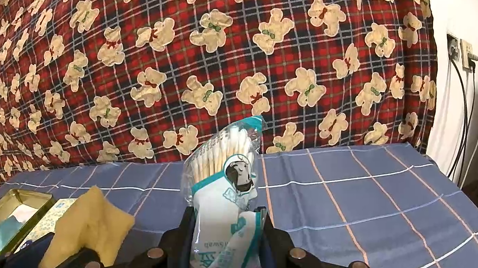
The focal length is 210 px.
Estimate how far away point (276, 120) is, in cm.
37.5
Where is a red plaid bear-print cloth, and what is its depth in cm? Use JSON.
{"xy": [121, 41], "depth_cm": 30.1}
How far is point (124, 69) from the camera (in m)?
0.33
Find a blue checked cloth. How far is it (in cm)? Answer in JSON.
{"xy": [381, 206], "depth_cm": 21.5}
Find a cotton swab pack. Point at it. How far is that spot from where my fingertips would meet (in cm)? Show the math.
Where the fingertips would meet: pixel (226, 216), depth ≈ 12.9 cm
Cotton swab pack: pixel (218, 179), depth ≈ 10.1 cm
Ahead = object depth - fingertip depth = 10.1 - 12.9 = -2.8 cm
Right of the fingertips ≈ -0.4 cm
Down from the fingertips ≈ -2.6 cm
Distance = √(ahead² + right² + down²) = √((-2.8)² + (-0.4)² + (-2.6)²) = 3.8 cm
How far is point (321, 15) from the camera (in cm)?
27.4
